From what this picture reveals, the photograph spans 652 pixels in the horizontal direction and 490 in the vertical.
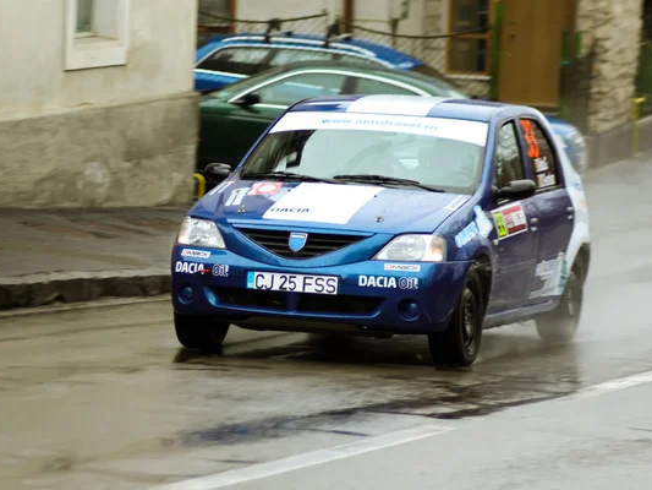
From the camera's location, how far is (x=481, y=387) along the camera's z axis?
1861 centimetres

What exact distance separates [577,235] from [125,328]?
3.38 meters

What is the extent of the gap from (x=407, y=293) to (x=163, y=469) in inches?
232

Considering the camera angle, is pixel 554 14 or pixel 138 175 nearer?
pixel 138 175

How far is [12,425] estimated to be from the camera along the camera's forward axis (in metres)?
15.0

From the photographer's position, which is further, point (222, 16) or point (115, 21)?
point (222, 16)

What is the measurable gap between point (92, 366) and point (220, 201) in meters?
1.70

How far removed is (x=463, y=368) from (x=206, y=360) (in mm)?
1516

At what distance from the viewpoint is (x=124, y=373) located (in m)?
18.6

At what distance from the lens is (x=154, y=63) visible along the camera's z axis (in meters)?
36.2

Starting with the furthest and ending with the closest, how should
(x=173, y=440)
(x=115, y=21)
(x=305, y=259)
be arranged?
(x=115, y=21) → (x=305, y=259) → (x=173, y=440)

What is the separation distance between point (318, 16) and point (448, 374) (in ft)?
104

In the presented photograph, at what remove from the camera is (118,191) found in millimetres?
34934

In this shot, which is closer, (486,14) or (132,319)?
(132,319)

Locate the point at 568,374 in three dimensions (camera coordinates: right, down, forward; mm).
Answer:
(1408, 750, 20190)

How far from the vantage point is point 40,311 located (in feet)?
79.8

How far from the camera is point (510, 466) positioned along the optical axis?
14001mm

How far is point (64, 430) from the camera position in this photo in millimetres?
14858

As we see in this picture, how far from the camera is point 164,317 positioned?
2464 centimetres

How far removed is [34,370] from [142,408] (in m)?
2.49

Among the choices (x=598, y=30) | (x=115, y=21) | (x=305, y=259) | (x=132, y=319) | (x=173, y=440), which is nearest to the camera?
(x=173, y=440)

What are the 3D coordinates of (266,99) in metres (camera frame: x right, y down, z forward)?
(-0.67, -1.63, 39.09)

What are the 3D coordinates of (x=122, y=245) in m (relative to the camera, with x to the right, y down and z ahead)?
(-1.73, 0.01, 29.58)
